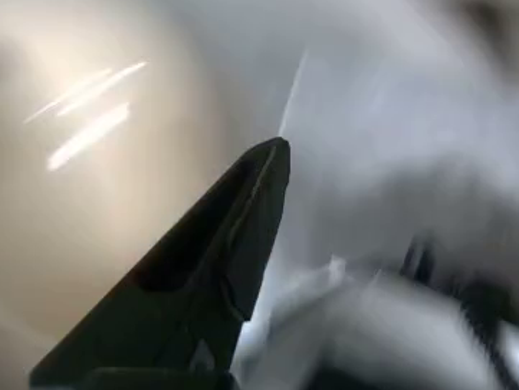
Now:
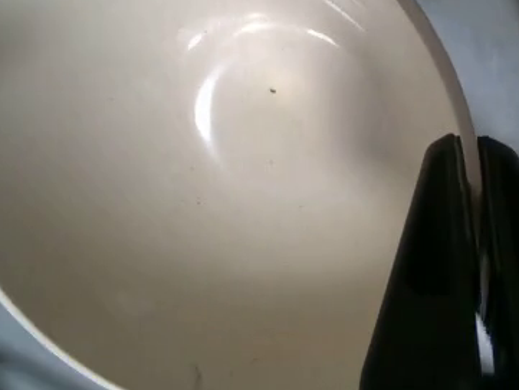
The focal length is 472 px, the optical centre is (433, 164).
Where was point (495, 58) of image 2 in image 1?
[493, 114]
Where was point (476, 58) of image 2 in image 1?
[476, 115]
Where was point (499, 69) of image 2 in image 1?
[498, 124]
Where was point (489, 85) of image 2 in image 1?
[490, 139]
